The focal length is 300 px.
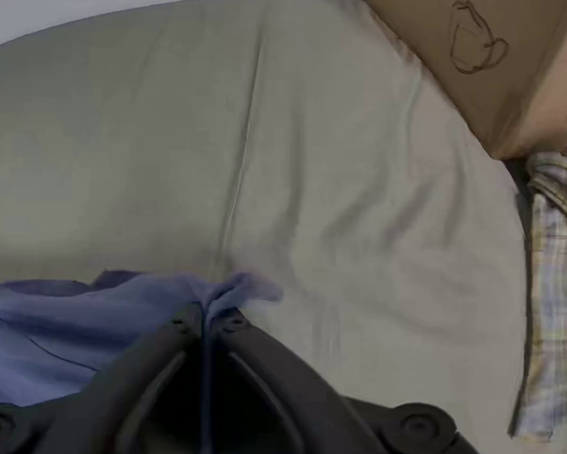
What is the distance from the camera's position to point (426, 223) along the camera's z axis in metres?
0.32

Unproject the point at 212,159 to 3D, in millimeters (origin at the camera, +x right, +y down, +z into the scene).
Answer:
(-79, -76, 327)

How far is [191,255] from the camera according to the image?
0.27m

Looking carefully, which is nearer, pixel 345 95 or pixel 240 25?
pixel 345 95

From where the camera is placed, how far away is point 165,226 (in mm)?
283

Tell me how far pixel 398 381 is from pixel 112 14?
0.88 m

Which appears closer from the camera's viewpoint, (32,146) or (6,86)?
(32,146)

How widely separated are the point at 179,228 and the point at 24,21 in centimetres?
82.4

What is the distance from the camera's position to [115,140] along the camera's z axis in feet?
1.08

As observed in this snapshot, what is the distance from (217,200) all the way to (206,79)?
0.722 ft

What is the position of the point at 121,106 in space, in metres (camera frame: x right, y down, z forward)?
(-0.227, -0.171, 0.360)

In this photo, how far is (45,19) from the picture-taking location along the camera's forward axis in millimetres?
487

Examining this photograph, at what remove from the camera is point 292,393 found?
6.5 cm

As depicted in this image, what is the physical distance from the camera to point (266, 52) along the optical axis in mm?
448

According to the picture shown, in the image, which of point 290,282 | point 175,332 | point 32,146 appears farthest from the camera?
point 32,146

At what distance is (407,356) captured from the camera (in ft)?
0.83

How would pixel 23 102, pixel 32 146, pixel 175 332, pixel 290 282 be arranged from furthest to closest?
pixel 23 102 > pixel 32 146 > pixel 290 282 > pixel 175 332

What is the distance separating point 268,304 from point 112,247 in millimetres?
161

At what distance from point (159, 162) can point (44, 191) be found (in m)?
0.15

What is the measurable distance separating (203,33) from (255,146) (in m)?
0.32

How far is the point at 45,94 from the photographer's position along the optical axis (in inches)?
14.34

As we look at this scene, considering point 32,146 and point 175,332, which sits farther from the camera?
point 32,146

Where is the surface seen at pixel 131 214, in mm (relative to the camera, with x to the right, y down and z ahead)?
(-156, -11, 283)
